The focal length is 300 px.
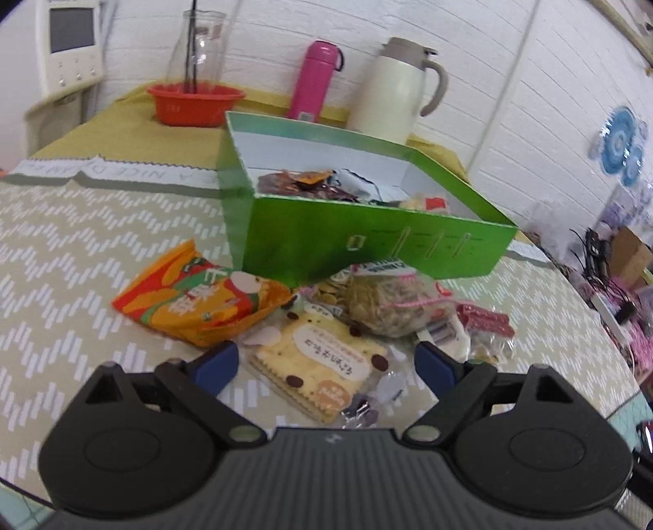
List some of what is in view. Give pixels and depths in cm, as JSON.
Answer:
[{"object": "cream biscuit packet", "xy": [323, 367], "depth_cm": 14.9}, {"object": "green box", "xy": [367, 249], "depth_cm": 21.1}, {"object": "orange crisp bag", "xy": [200, 300], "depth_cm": 14.5}, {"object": "red-wrapped pack", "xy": [485, 314], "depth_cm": 19.9}]

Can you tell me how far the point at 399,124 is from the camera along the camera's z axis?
0.537m

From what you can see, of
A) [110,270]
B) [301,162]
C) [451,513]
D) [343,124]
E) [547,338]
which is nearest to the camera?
[451,513]

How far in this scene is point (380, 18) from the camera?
477mm

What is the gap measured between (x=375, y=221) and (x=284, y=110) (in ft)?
1.675

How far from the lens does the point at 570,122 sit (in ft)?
2.215

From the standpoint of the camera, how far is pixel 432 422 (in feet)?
0.207

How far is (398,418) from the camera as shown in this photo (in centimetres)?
15.4

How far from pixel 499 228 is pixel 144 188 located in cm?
35.1

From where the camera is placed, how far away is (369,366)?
0.157m

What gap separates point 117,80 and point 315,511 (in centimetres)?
77.6

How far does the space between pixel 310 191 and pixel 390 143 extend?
195 millimetres

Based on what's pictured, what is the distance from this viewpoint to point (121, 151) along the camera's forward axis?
298 millimetres

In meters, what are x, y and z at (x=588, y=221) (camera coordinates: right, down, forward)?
(1.101, -0.214, 0.976)

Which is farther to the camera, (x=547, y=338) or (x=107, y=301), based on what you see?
(x=547, y=338)

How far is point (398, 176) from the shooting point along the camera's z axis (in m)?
0.439

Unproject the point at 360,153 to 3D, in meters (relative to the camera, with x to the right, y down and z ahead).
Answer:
(0.033, -0.160, 0.389)

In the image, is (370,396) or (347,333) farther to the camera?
(347,333)
